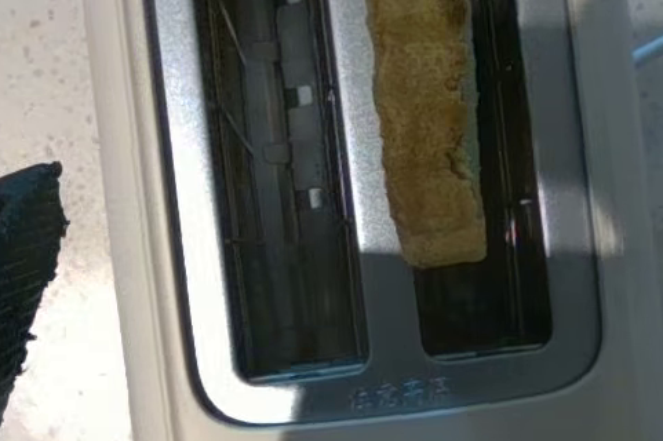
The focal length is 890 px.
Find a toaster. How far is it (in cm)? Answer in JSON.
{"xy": [401, 418], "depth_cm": 20.1}
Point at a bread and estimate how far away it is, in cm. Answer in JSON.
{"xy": [419, 8], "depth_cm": 13.9}
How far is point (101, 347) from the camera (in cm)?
37.0
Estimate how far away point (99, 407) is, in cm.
37.1
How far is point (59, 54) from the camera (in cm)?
36.8
